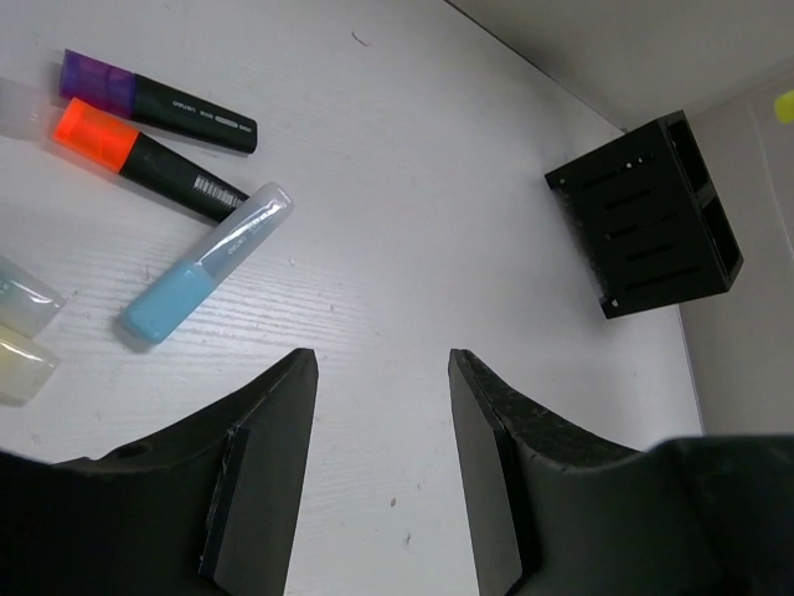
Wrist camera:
the light blue highlighter at column 158, row 311 estimated length:
11.5 cm
more distant: the orange cap at column 89, row 130 or the black box at column 640, row 199:
the black box
the purple cap at column 103, row 86 camera range:
25.0 cm
